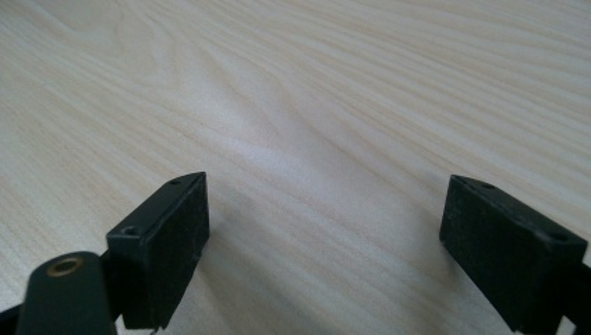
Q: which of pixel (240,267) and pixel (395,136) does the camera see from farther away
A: Pixel (395,136).
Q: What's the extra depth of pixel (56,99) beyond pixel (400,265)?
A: 3.6 cm.
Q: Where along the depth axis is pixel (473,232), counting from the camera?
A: 7.7 cm.
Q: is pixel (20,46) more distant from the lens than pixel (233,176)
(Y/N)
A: Y.
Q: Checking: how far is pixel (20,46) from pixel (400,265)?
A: 20.4 cm.
